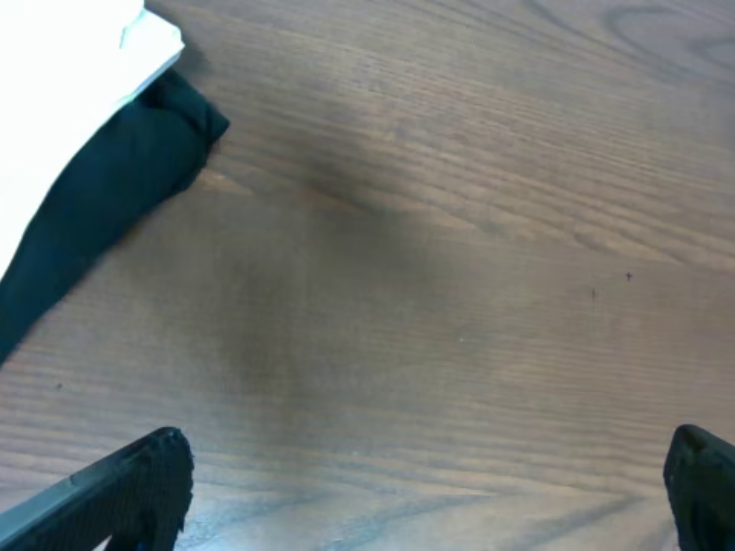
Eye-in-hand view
Question: I'd like to know which is nearer the camera: the point at 100,276 or the point at 676,312.
Answer: The point at 100,276.

Question: How much farther than the point at 11,120 is the point at 212,358 from the camera?
Answer: 0.062 metres.

Question: At what distance from the camera does the point at 470,447 appear?
Answer: 0.316 metres.

Question: Tell me the distance from the viewpoint to the point at 88,374.
Answer: 0.292 metres.

Question: Is the separation between the point at 412,144 and the camera under 0.5 metres? Answer yes or no.
Answer: Yes.

Question: How far from the point at 412,144 is the point at 11,120?
Answer: 0.239 metres.

